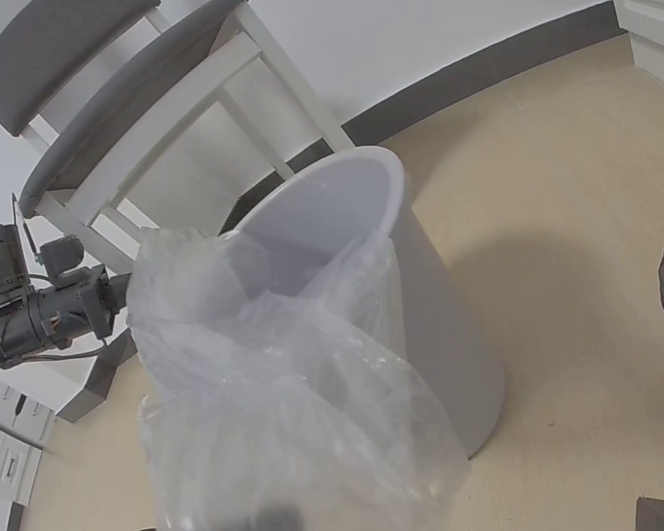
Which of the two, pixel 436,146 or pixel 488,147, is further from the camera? pixel 436,146
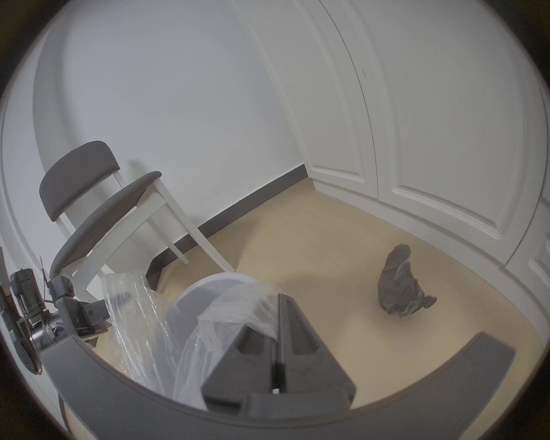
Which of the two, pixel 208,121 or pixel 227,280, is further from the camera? pixel 208,121
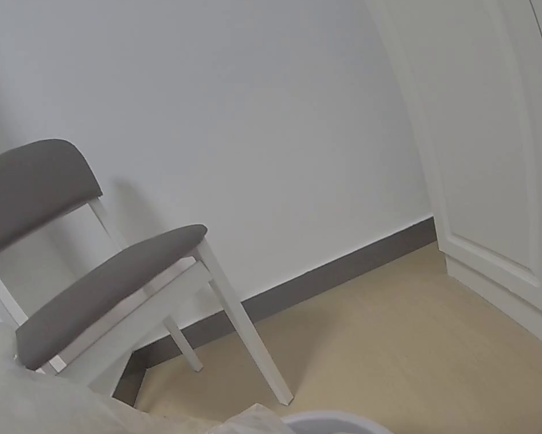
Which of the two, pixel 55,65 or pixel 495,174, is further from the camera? pixel 55,65
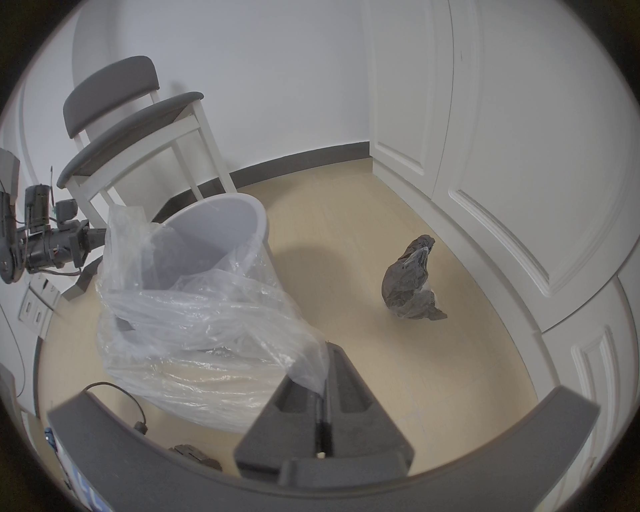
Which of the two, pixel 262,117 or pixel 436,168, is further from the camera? pixel 262,117
